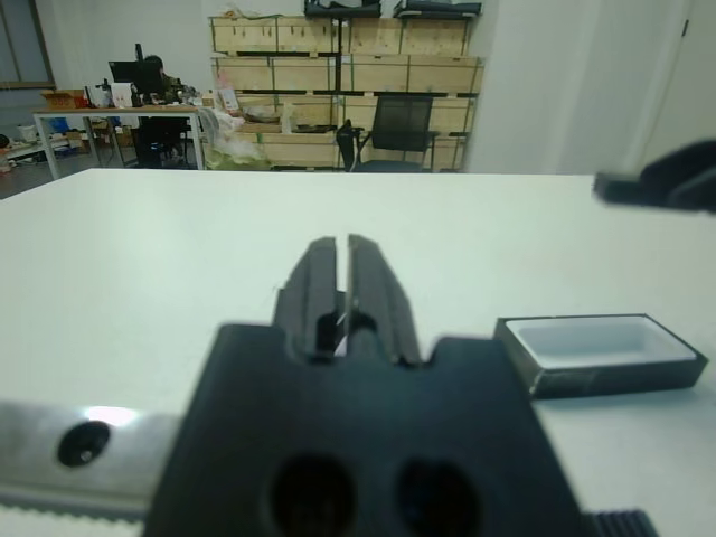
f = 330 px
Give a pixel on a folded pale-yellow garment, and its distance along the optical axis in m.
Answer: Folded pale-yellow garment not found.
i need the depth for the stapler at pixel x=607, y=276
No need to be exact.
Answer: Not visible.
